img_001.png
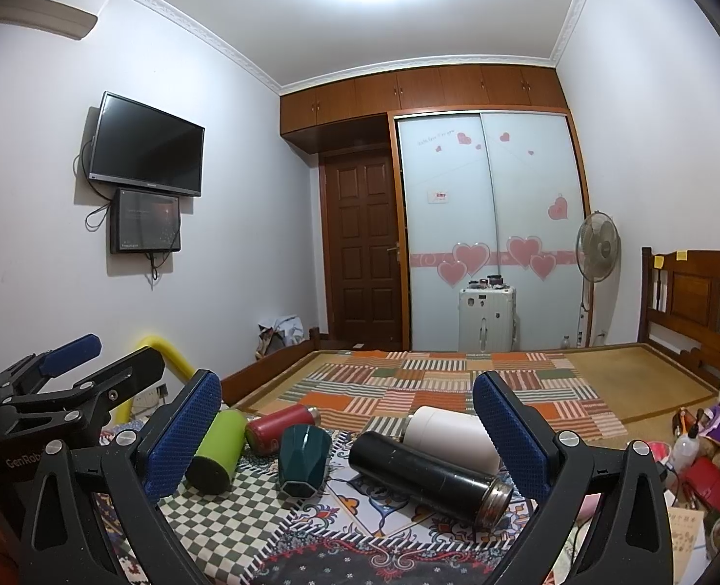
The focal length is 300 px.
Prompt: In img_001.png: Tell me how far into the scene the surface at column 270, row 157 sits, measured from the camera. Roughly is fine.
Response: approx. 2.3 m

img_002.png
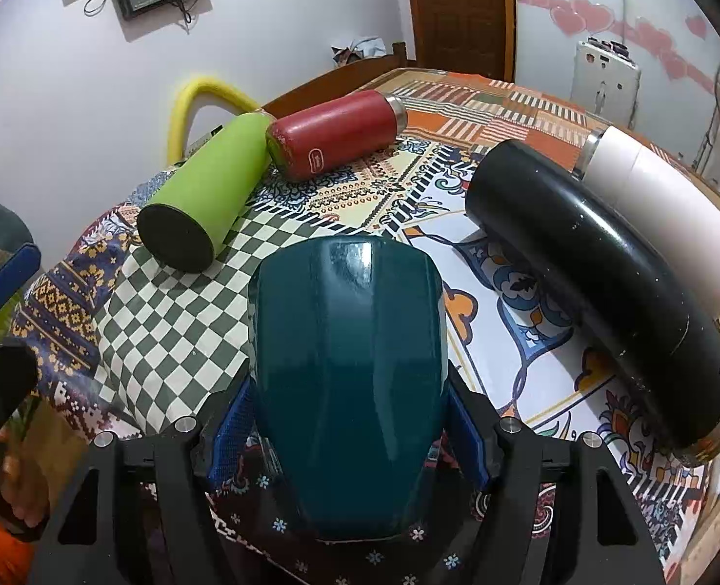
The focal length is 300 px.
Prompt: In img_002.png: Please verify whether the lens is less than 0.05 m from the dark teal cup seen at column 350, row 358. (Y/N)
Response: N

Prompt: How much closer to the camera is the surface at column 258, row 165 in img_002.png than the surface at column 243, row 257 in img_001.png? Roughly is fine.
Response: 1.7 m

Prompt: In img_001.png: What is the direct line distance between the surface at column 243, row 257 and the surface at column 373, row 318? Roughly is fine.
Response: approx. 1.5 m

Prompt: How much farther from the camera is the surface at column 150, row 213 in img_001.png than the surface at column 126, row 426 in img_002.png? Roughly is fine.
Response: 1.0 m

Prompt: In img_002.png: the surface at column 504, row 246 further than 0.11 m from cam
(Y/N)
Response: Y

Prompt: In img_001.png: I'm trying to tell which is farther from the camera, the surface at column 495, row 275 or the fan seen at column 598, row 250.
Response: the surface at column 495, row 275

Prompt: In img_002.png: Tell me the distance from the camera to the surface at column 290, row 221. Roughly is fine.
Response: approx. 0.2 m

